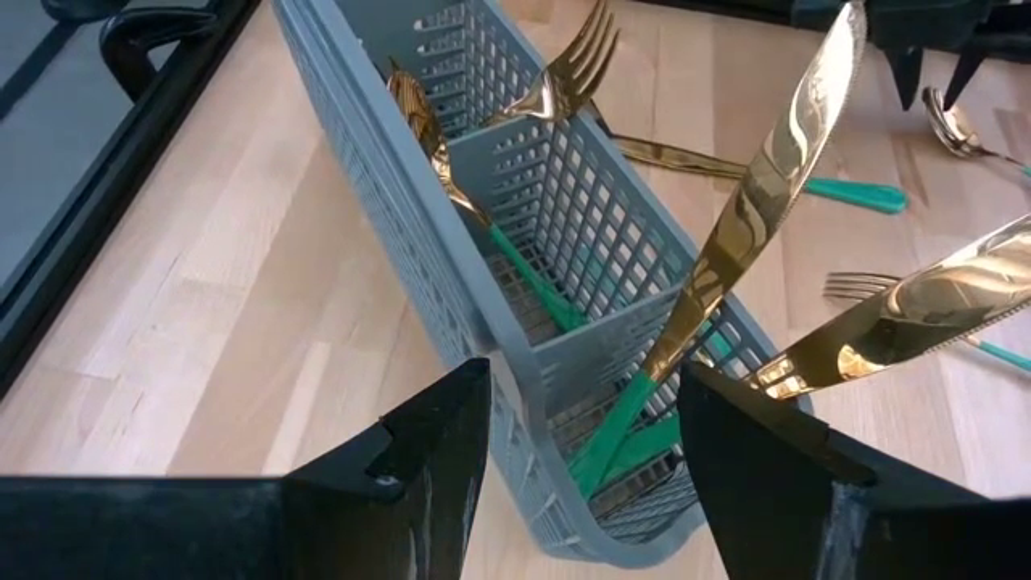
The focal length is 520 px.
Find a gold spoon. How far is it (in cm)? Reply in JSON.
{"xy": [951, 123], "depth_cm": 40.6}
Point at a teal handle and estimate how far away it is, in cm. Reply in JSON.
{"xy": [875, 195], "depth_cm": 36.9}
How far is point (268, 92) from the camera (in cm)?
38.5
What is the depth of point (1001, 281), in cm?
12.4
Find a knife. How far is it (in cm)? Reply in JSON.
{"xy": [764, 195], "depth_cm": 16.9}
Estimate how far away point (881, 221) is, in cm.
36.4
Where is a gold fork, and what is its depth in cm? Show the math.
Pixel: (564, 87)
Opposite edges: (546, 66), (584, 102)
Size in the image = sqrt((584 - 546)^2 + (102 - 66)^2) = 52 px
True size: about 2.1 cm
Distance from the camera = focal length * true size / size in the image = 520 * 2.1 / 52 = 21.0 cm
